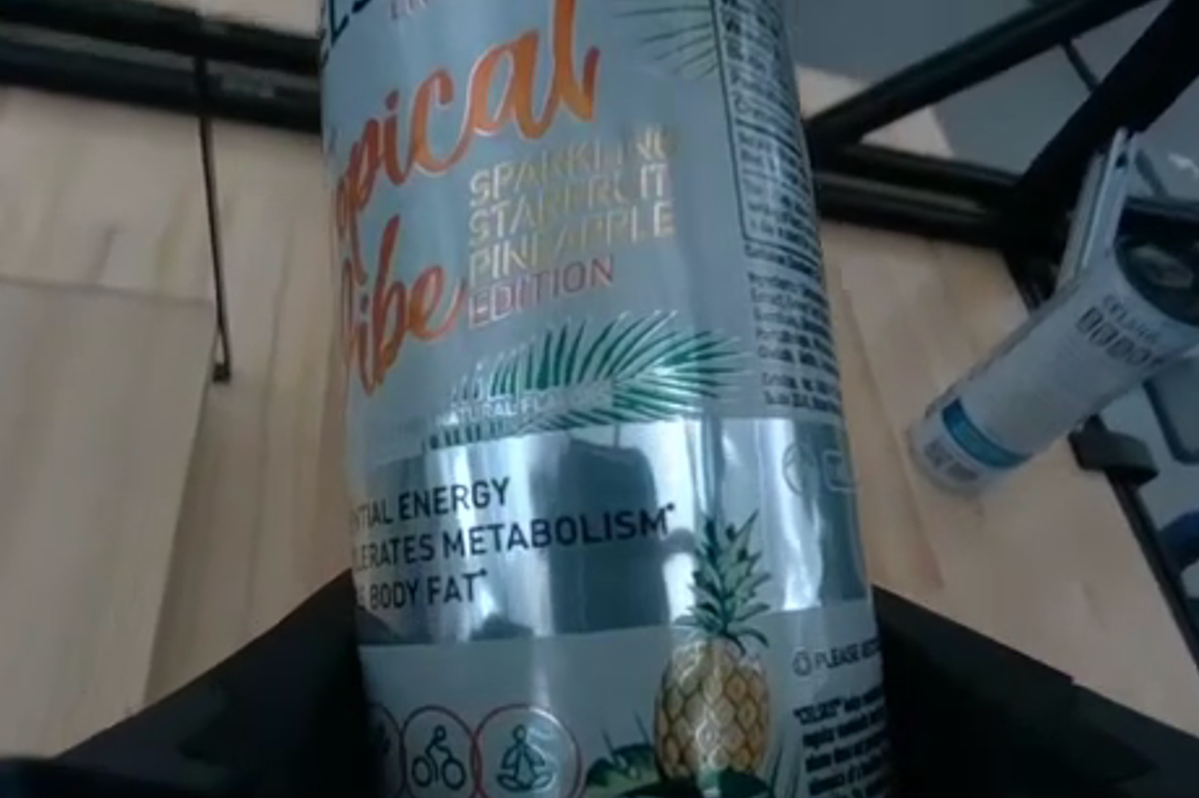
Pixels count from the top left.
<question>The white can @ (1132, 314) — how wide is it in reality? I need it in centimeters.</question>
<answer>I'd say 5.3 cm.</answer>
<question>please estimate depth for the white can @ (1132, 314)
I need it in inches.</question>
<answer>Looks like 14.0 in.</answer>
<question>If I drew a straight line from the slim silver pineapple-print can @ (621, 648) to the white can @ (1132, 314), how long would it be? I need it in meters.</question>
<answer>I get 0.382 m.</answer>
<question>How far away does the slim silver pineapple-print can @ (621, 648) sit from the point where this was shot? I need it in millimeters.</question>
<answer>Maybe 71 mm.</answer>
